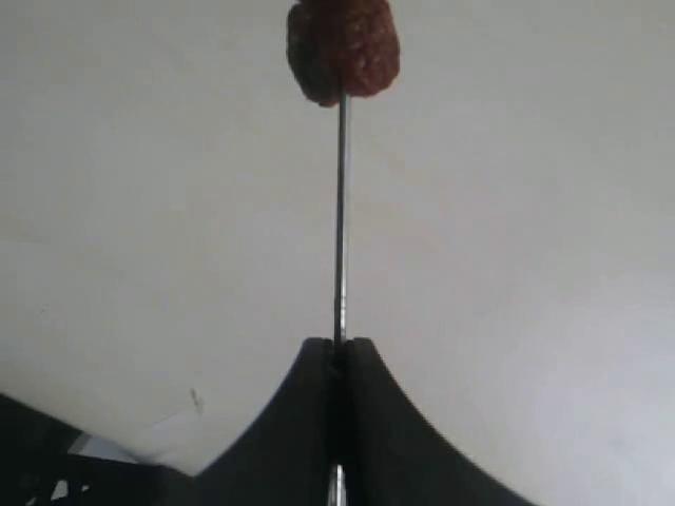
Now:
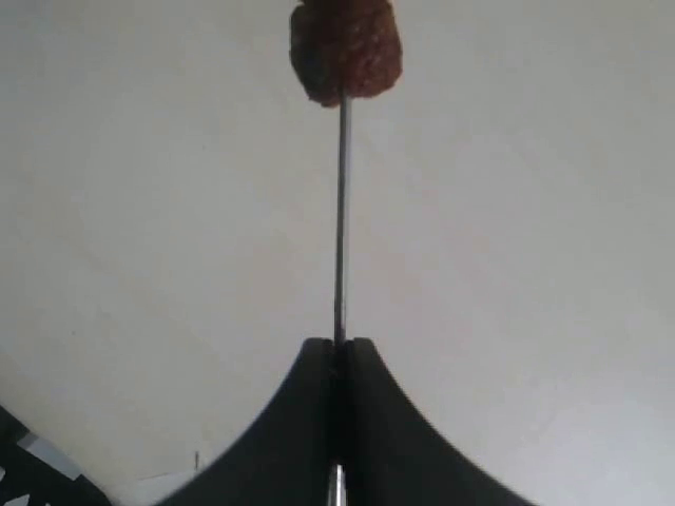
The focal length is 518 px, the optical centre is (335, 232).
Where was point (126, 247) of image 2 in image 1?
[70, 217]
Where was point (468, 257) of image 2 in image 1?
[394, 147]
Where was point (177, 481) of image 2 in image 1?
[182, 418]
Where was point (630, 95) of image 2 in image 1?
out of view
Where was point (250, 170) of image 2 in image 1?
[165, 116]
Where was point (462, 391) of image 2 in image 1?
[423, 272]
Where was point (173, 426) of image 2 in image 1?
[163, 370]
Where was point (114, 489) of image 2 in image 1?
[126, 441]
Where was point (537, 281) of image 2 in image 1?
[465, 153]
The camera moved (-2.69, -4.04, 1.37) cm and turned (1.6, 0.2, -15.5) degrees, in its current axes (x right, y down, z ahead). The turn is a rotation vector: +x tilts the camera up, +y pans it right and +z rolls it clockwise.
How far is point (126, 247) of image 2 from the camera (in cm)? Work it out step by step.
Same point in image 1: (70, 217)
Lens distortion: small
Without the rotation = (70, 217) rotated by (-1.6, -0.2, 15.5) degrees = (80, 161)
Shift in y = 161 − 247 = -86 px
Pixels from centre = 161 − 232 = -71 px
Depth = (focal length × move down − pixels from centre × move ahead) / shift = (518 × (-4.04) − (-71) × 1.37) / (-86) = (-2092.72 − (-97.27)) / (-86) = -1995.45 / (-86) = 23.2 cm
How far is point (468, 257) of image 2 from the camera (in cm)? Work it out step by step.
Same point in image 1: (394, 147)
Lens distortion: small
Without the rotation = (394, 147) rotated by (-1.6, -0.2, 15.5) degrees = (411, 180)
Shift in y = 180 − 257 = -77 px
Pixels from centre = 180 − 232 = -52 px
Depth = (focal length × move down − pixels from centre × move ahead) / shift = (518 × (-4.04) − (-52) × 1.37) / (-77) = (-2092.72 − (-71.24)) / (-77) = -2021.48 / (-77) = 26.3 cm
